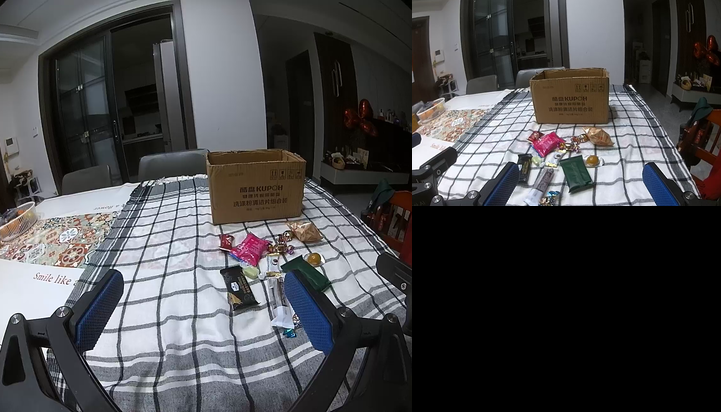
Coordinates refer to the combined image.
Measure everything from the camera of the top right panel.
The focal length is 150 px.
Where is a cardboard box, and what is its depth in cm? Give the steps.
Pixel: (571, 99)
Edges: (531, 96), (608, 96)
Apparent size = 608 - 531 = 77 px
Physical size ≈ 22.9 cm
Distance = focal length * physical size / apparent size = 150 * 22.9 / 77 = 44.6 cm
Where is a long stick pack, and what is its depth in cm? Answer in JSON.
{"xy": [541, 185], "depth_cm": 25.2}
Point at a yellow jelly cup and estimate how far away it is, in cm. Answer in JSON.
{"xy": [594, 160], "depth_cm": 31.4}
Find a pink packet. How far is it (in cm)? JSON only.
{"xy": [548, 143], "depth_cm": 36.1}
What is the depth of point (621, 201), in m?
0.227
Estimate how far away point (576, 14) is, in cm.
126.5
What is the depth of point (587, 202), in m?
0.235
